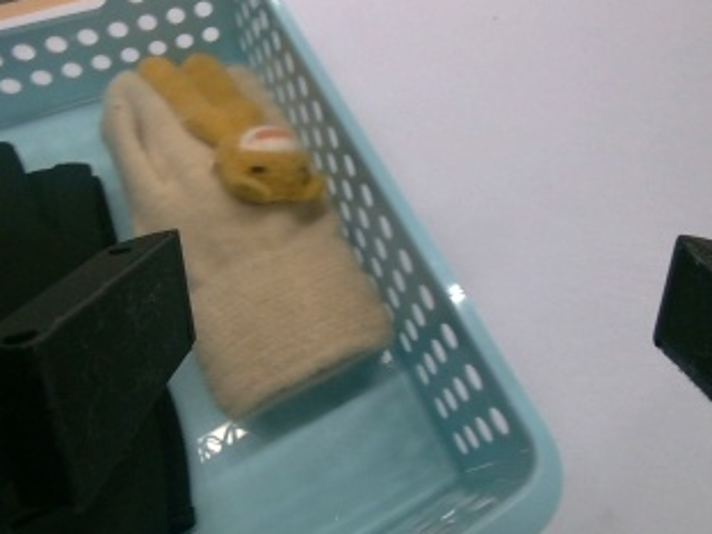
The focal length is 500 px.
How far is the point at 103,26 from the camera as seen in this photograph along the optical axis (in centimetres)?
25.8

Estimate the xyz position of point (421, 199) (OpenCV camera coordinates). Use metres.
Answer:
(0.035, -0.036, 0.265)

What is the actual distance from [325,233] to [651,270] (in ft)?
0.573

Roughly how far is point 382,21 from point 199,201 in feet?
0.655

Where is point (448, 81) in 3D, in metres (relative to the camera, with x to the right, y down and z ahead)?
(0.058, -0.116, 0.305)

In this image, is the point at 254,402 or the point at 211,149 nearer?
the point at 254,402

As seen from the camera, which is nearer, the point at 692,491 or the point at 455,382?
the point at 455,382

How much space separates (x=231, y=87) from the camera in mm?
256

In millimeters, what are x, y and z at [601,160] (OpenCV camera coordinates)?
(145, -63, 282)

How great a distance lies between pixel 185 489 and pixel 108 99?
6.85 inches

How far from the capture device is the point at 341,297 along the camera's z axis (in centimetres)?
19.3

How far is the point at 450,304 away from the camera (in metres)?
0.152

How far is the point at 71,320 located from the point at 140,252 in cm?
2.0

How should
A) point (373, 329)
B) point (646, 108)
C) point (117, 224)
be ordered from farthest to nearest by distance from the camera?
point (646, 108) → point (117, 224) → point (373, 329)

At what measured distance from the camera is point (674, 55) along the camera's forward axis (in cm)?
32.4

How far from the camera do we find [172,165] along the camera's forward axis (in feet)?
0.706

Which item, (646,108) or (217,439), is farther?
(646,108)

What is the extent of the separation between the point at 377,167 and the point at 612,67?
0.240 m

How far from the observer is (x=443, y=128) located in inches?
11.32

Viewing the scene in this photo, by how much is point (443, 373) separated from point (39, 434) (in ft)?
0.437

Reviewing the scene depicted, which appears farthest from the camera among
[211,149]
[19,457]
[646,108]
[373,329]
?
[646,108]

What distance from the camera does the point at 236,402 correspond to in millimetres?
179

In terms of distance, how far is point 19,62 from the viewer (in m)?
0.255
